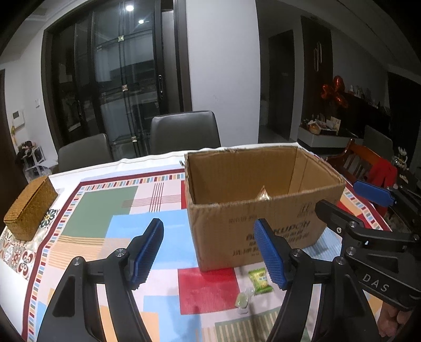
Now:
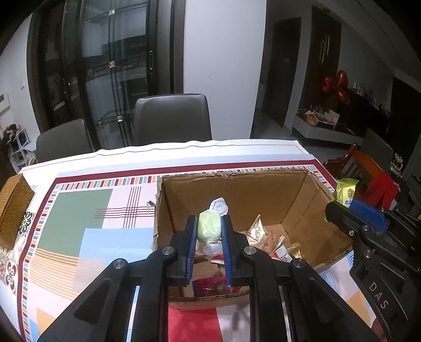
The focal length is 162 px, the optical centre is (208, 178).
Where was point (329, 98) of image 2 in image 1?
[329, 105]
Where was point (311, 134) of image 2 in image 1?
[315, 143]
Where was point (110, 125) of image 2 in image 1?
[125, 145]
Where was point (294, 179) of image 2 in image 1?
[288, 155]
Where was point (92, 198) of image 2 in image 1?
[118, 194]
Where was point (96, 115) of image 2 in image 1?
[111, 137]
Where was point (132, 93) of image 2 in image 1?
[145, 116]
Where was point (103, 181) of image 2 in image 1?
[128, 181]
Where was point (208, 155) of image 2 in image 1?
hidden
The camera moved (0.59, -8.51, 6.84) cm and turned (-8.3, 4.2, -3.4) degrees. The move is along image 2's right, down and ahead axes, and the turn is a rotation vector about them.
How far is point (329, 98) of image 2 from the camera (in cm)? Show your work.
Same point in image 1: (329, 105)
Lens distortion: too large to triangulate
Depth ≈ 181.3 cm
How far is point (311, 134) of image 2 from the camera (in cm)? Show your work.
Same point in image 1: (315, 143)
Lens distortion: too large to triangulate
Depth ≈ 188.1 cm
